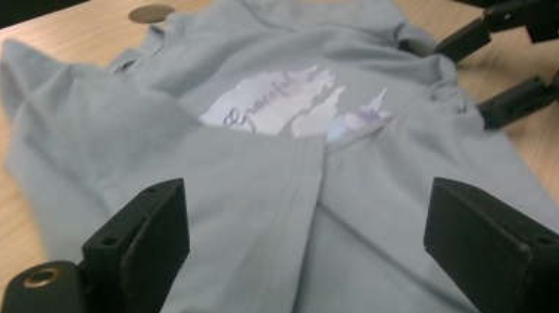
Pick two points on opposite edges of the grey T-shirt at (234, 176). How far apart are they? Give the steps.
Physical size: about 30.8 cm
Edge pixels: (17, 178), (531, 174)
Size in pixels = sqrt((531 - 17)^2 + (178 - 174)^2) = 514 px
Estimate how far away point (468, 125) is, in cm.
21.7
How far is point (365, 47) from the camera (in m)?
0.269
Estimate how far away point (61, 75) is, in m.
0.204
